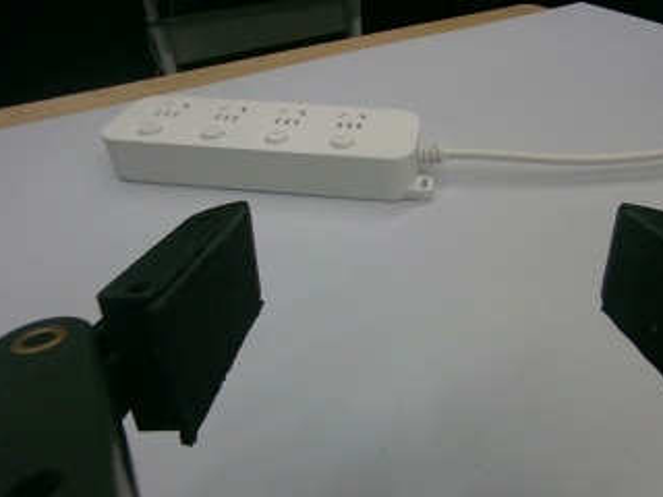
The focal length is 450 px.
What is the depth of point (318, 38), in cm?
206.0
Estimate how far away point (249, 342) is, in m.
0.201
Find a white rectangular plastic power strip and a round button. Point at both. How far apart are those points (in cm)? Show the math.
White rectangular plastic power strip: pixel (303, 150), depth ~ 27.1 cm
Round button: pixel (276, 137), depth ~ 27.8 cm
Offset across the image ~ 2.0 cm
Depth offset = 27.8 - 27.1 = 0.7 cm
Distance = sqrt(offset across the image**2 + depth offset**2) = sqrt(2.0**2 + 0.7**2) = 2.1 cm
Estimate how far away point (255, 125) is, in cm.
29.4
